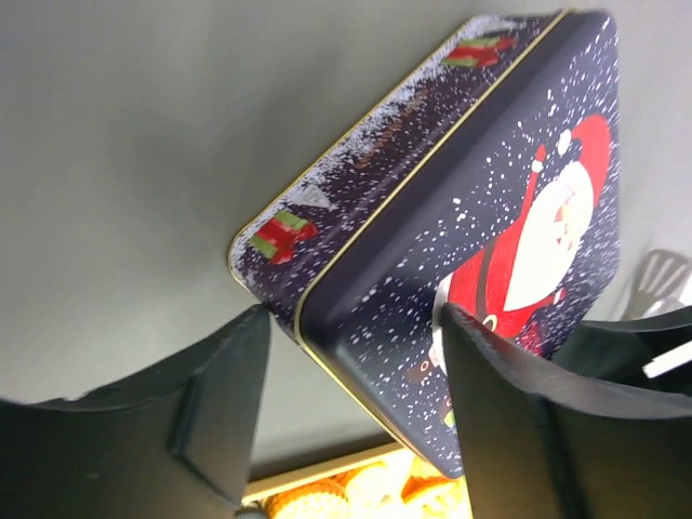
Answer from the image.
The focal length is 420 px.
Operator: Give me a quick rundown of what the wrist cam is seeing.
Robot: A dark Christmas tin with a Santa and snow design sits at an angle on a plain grey surface, with two dark gripper fingers in front of it. At the bottom edge there's part of a light-edged container with round orange-yellow items that look like biscuits.
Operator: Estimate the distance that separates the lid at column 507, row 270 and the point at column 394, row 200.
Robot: 6.2 cm
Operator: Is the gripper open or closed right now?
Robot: Open
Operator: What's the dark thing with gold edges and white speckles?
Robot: A decorated Christmas tin
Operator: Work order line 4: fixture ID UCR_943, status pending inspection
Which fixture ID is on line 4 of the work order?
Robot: The fixture ID on line 4 is UCR_943.
